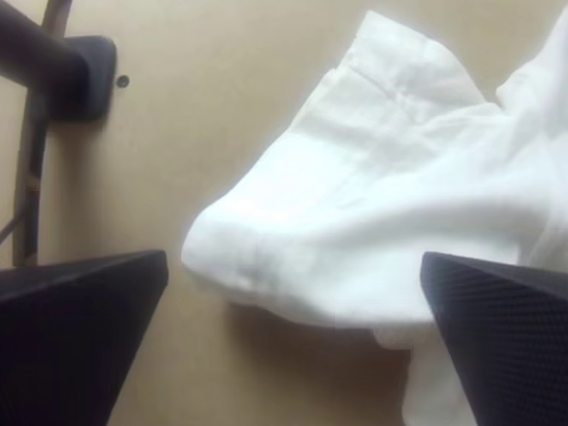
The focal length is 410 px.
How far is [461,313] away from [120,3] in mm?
214

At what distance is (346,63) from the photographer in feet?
0.508

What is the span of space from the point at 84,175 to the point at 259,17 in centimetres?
11.9

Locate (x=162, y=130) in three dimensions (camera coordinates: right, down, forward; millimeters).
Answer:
(-58, -39, 189)

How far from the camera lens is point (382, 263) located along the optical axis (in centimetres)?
13.0

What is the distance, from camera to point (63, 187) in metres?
0.193

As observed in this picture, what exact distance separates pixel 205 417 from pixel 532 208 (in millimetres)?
175

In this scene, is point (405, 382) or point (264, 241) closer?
point (264, 241)

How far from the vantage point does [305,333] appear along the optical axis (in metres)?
0.185

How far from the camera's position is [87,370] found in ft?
0.233

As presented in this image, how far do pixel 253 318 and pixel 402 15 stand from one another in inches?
6.38

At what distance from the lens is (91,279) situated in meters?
0.074

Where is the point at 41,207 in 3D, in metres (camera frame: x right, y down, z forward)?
(-0.130, 0.001, 0.195)

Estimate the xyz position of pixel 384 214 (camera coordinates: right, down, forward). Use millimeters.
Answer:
(33, 1, 131)

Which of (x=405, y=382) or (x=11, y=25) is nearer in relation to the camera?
(x=11, y=25)

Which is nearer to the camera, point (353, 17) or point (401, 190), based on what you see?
point (401, 190)

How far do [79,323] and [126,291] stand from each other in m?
0.020

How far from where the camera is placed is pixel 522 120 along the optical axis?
134mm

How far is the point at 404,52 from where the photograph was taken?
14.8 cm

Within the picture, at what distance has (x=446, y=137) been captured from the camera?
0.143m

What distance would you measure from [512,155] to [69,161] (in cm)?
20.3
